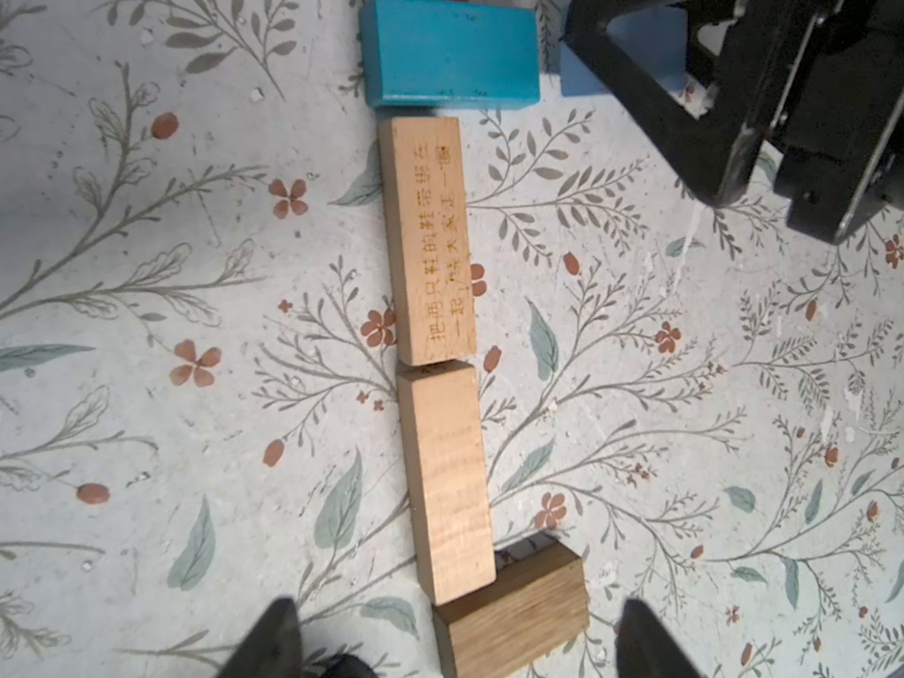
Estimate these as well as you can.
Input: Tell me if the plain tan block @ 436,392 would slide into a 1 cm opening without touching the sides. Write 1 for yes and 0 for no.
Output: 0
Input: What's your best estimate of how long the plain tan block @ 436,392 is in cm?
Output: 7.6
Input: Let me know the depth of the plain tan block @ 436,392. I need it in cm.
Output: 19.7
Input: Work out how far the light blue block @ 442,52 is from the camera's viewpoint. I need it in cm.
Output: 18.7
